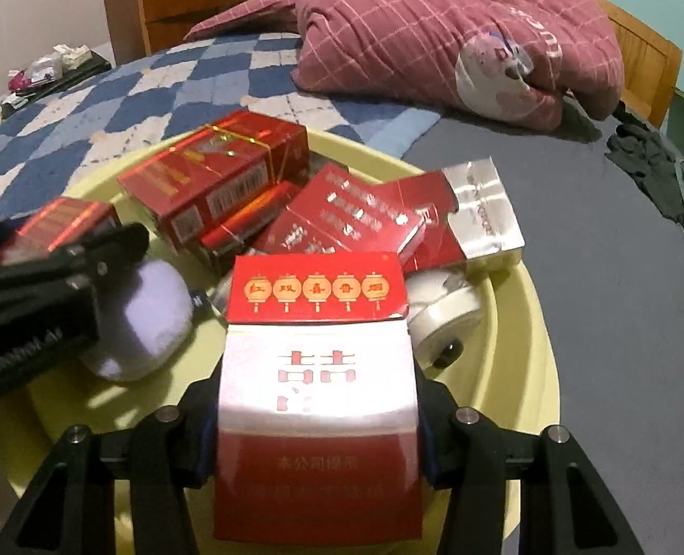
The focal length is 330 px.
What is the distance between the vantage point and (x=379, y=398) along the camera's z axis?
0.086m

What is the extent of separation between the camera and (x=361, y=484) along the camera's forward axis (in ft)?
0.237

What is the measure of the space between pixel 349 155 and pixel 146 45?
131.1cm

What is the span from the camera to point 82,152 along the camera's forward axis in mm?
237

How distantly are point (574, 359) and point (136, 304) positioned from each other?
0.744 feet

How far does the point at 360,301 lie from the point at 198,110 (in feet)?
1.047

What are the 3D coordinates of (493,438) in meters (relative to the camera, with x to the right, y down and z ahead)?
(0.038, 0.040, 0.068)

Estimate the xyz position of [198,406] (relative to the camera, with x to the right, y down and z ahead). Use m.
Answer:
(-0.039, 0.037, 0.080)

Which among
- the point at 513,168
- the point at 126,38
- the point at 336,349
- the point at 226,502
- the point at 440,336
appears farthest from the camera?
the point at 126,38

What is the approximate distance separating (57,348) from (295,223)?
0.105 meters

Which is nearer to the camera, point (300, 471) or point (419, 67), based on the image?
point (300, 471)

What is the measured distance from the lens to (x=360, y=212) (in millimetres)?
133

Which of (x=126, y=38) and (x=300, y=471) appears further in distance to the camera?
(x=126, y=38)

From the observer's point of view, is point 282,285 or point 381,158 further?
point 381,158

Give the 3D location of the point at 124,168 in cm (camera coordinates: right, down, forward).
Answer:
(-13.1, -6.6, 15.8)

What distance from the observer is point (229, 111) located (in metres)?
0.303

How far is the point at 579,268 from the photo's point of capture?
0.663 ft

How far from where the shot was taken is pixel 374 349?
0.313ft

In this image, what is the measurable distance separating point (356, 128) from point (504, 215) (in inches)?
7.70

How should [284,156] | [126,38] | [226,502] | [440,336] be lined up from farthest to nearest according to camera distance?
[126,38]
[284,156]
[440,336]
[226,502]

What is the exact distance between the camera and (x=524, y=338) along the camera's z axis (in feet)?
0.424

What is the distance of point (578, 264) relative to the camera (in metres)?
0.205

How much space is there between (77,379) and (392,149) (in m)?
0.277
